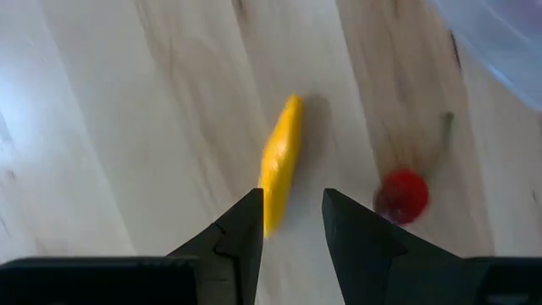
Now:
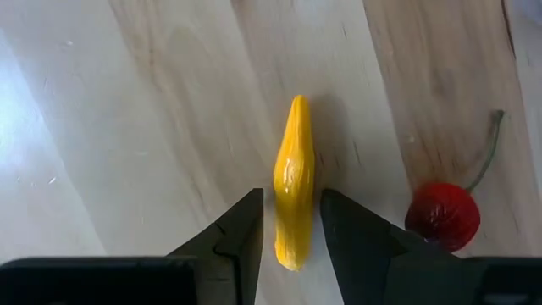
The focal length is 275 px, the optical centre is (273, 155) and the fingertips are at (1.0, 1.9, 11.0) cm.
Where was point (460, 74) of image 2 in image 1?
[418, 83]
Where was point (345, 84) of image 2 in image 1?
[328, 88]
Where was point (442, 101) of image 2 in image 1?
[404, 104]
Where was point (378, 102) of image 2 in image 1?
[353, 104]
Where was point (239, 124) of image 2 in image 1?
[241, 120]
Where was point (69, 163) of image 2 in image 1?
[100, 153]
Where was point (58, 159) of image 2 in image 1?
[92, 150]
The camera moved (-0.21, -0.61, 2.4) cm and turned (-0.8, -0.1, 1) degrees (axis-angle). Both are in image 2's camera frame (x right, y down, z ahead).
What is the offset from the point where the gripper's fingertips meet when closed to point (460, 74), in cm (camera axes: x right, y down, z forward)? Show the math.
Same point in image 1: (418, 83)
Lens distortion: small
Corrected for the turn = (418, 83) rotated by (0.8, 0.1, -1) degrees = (418, 76)
Disparity in x = 418 - 460 = -42 px
Pixels from centre = 418 - 273 = 145 px
Depth = (focal length · move right - pixels from centre · move ahead) / disparity = (275 · (-0.21) - 145 · 2.4) / (-42) = (-57.75 - 348) / (-42) = -405.75 / (-42) = 9.7 cm
Right of the camera = (x - centre x) · depth / focal length = (460 - 273) · 9.7 / 275 = 6.6 cm
Down from the camera = (y - centre y) · depth / focal length = (74 - 155) · 9.7 / 275 = -2.9 cm
Offset = (right, down, depth) - fingertips = (6.6, -2.9, 9.7) - (1.0, 1.9, 11.0) = (5.6, -4.8, -1.3) cm
Is that point where the fingertips would close? no
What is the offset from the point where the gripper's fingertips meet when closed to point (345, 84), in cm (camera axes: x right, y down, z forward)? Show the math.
Same point in image 1: (328, 88)
Lens distortion: small
Corrected for the turn = (328, 88) rotated by (0.8, 0.1, -1) degrees = (327, 83)
Disparity in x = 327 - 345 = -18 px
Pixels from centre = 327 - 273 = 54 px
Depth = (focal length · move right - pixels from centre · move ahead) / disparity = (275 · (-0.21) - 54 · 2.4) / (-18) = (-57.75 - 129.6) / (-18) = -187.35 / (-18) = 10.4 cm
Right of the camera = (x - centre x) · depth / focal length = (345 - 273) · 10.4 / 275 = 2.7 cm
Down from the camera = (y - centre y) · depth / focal length = (84 - 155) · 10.4 / 275 = -2.7 cm
Offset = (right, down, depth) - fingertips = (2.7, -2.7, 10.4) - (1.0, 1.9, 11.0) = (1.7, -4.6, -0.6) cm
Is that point where the fingertips would close? no
